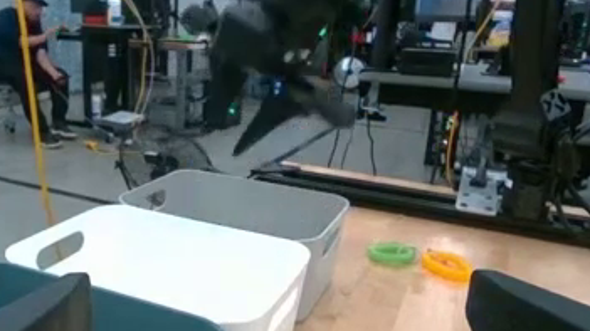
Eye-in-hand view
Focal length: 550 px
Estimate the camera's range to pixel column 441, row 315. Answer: 50 centimeters
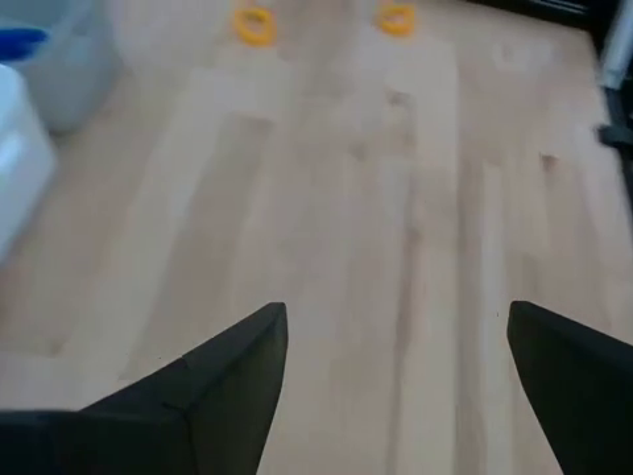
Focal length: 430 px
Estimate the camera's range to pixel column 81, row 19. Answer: 36 centimeters
